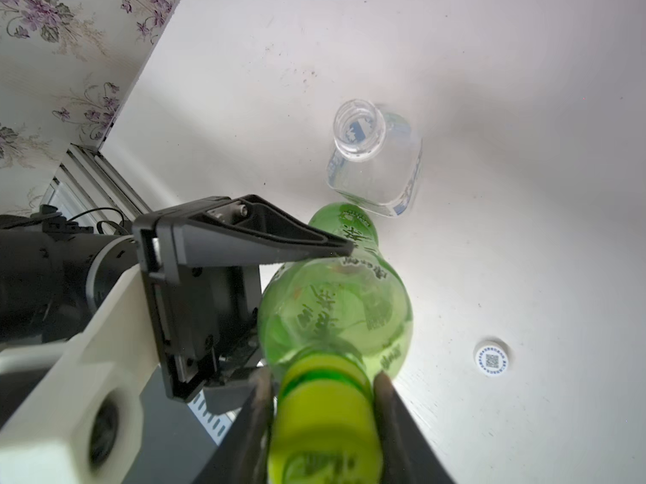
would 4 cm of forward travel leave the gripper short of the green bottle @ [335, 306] No
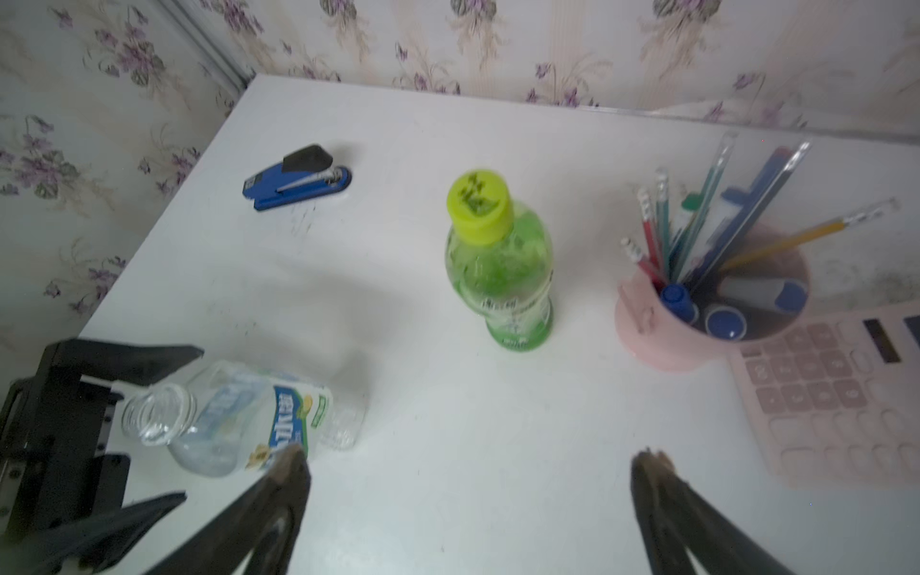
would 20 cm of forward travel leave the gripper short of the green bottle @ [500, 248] No
